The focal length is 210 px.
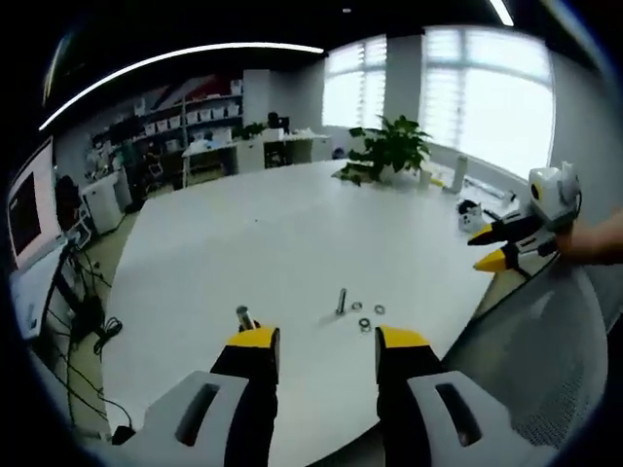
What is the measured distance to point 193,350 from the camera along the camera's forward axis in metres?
0.25

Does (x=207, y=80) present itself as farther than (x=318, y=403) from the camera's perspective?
Yes

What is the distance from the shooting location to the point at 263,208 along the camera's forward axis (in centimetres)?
68.8

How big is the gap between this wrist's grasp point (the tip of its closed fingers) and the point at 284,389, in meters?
0.19

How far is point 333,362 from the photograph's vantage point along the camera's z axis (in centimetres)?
26.3

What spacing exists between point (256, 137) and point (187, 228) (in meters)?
2.79

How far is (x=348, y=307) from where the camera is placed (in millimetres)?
354

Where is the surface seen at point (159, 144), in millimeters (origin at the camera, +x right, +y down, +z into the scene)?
(-3948, -2214, 3343)

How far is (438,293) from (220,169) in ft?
14.85

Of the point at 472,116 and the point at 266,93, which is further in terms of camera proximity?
the point at 266,93

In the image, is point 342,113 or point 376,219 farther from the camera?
point 342,113

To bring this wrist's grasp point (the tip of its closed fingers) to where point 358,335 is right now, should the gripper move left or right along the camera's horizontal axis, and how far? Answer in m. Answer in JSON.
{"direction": "right", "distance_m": 0.058}

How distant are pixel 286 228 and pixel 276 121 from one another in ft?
11.44

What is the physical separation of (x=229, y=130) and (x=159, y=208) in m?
2.60

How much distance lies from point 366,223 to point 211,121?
513.4 centimetres

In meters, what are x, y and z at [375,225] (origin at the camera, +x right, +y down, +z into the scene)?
(0.155, -0.037, 0.618)

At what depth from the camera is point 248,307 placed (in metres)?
0.34

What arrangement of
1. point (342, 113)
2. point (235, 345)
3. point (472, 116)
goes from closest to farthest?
point (235, 345)
point (472, 116)
point (342, 113)

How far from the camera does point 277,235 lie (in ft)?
1.79

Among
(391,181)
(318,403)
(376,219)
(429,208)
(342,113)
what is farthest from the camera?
(342,113)

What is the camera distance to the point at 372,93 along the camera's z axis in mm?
2661

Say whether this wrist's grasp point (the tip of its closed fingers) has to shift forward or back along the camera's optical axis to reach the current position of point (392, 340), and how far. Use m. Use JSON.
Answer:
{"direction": "back", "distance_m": 0.039}

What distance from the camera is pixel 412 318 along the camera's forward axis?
33.0cm

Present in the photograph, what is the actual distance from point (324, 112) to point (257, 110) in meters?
1.92

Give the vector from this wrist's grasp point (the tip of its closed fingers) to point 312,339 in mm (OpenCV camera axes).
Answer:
(-16, 110, 173)

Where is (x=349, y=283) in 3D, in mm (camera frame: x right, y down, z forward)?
(51, 94, 408)

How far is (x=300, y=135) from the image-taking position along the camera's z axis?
313.1 centimetres
